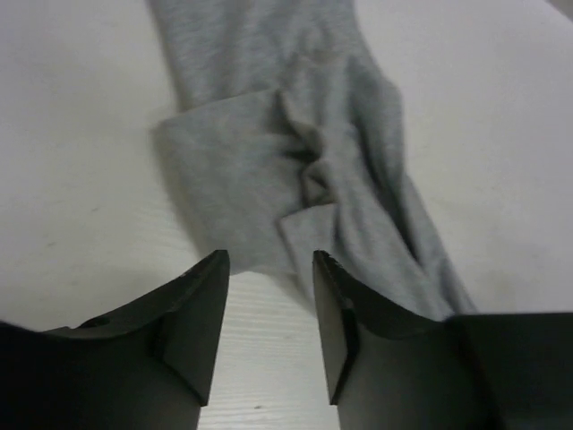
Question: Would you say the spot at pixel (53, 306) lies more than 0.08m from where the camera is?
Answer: yes

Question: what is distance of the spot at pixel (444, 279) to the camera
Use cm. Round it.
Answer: 31cm

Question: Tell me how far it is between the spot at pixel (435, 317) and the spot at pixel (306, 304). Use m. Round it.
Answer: 0.12m

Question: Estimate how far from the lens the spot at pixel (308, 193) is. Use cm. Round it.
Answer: 26cm

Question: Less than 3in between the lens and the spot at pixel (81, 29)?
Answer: no

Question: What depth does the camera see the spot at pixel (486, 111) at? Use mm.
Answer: 355mm

